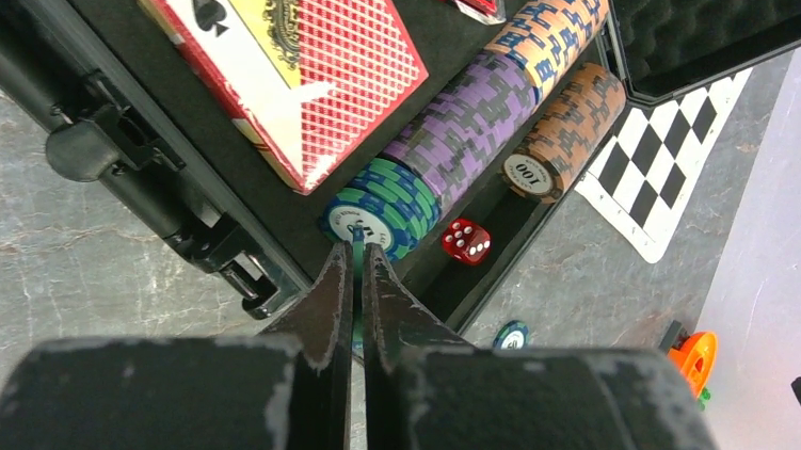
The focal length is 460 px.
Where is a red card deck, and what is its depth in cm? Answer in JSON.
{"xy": [274, 11], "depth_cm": 13.1}
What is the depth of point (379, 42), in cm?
15.3
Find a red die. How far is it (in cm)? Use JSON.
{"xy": [466, 239], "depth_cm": 22.7}
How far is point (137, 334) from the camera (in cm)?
20.2
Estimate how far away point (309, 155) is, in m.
0.15
